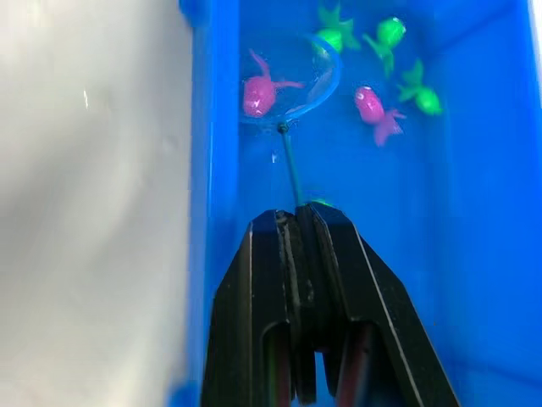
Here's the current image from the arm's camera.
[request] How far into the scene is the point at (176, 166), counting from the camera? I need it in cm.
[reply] about 18.5 cm
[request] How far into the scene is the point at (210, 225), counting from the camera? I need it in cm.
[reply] about 9.9 cm
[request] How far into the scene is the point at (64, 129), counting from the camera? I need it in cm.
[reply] about 16.6 cm
